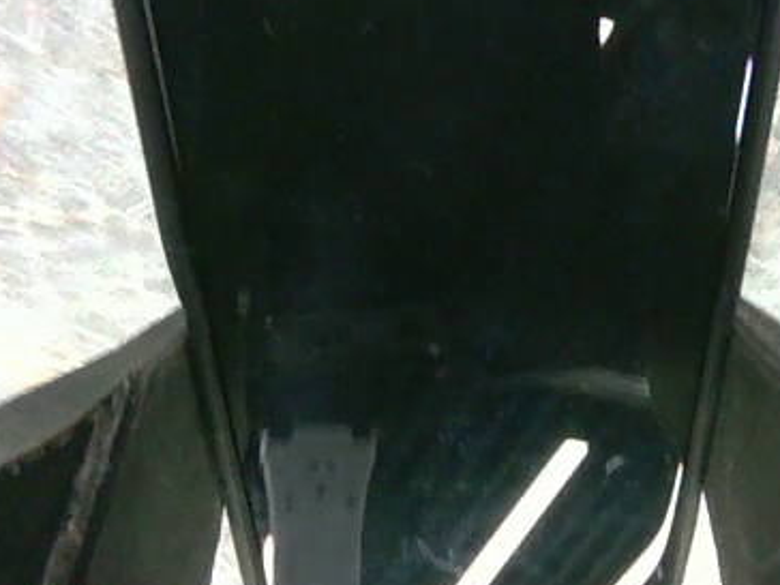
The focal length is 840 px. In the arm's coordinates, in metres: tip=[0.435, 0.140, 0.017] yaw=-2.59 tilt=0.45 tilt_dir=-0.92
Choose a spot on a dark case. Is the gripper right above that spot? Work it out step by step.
Dark case: pixel (459, 211)
Spot straight below the gripper: (471, 296)
Error right in the picture ≈ 0.001 m
Error up in the picture ≈ 0.032 m
Picture right, in the arm's axes = (cos(yaw), sin(yaw)) = (cos(-2.59), sin(-2.59)) = (-0.852, -0.524)
Picture up, in the arm's axes = (-sin(yaw), cos(yaw)) = (0.524, -0.852)
Move = error right * picture right + error up * picture up = 0.001 * (-0.852, -0.524) + 0.032 * (0.524, -0.852) = (0.016, -0.028) m
Goal = tip + move = (0.435, 0.140) + (0.016, -0.028) = (0.451, 0.112) m
Distance to move = sqrt(0.016^2 + (-0.028)^2) = 0.032 m
Lined up (within 0.02 m)? 0.032 >= 0.02, so no
